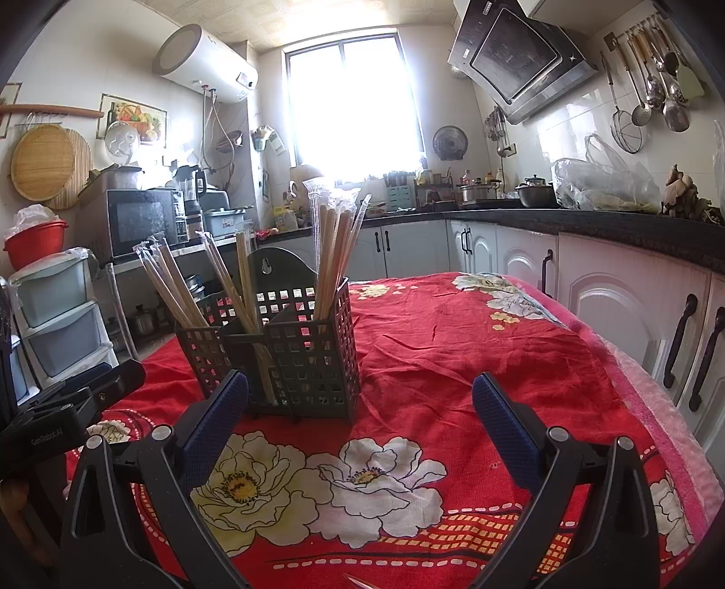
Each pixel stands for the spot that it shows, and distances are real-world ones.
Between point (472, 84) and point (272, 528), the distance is 110.2 inches.
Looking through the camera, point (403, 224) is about 66.2 inches away.
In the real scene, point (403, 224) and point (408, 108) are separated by 49.1 inches, point to point.
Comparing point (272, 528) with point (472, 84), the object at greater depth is point (472, 84).
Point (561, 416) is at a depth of 7.1 inches.
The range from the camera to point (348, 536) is 5.0 inches.
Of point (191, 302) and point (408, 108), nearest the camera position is point (191, 302).
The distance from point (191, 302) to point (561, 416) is 14.8 inches.
